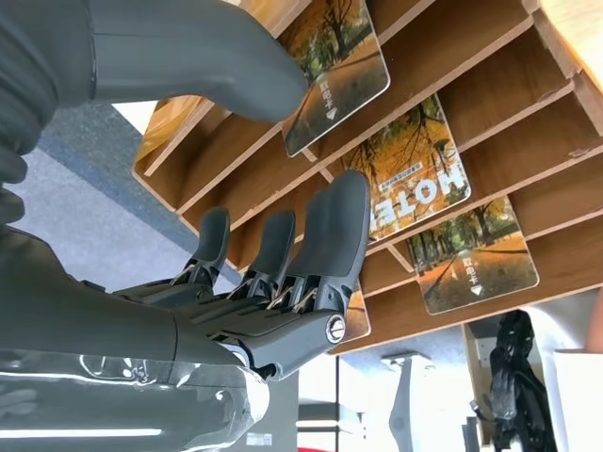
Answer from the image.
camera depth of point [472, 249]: 16.1 centimeters
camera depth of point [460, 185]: 13.4 centimeters
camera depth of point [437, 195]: 13.9 centimeters
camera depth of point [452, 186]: 13.6 centimeters
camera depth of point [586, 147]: 12.6 centimeters
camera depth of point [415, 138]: 15.0 centimeters
